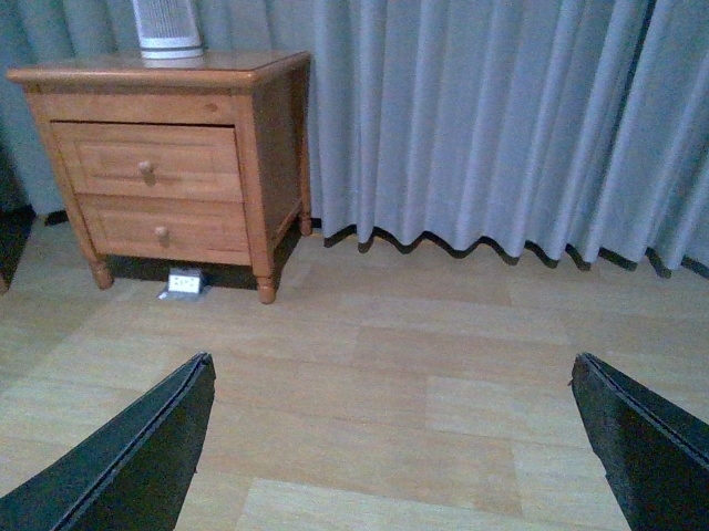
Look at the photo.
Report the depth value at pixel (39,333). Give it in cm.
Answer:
96.8
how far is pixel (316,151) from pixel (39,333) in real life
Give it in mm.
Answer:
771
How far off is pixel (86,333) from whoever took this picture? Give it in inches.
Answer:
38.0
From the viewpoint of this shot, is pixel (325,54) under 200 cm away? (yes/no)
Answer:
Yes.
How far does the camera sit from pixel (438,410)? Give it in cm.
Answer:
77.7
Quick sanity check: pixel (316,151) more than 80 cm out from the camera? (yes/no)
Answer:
Yes.
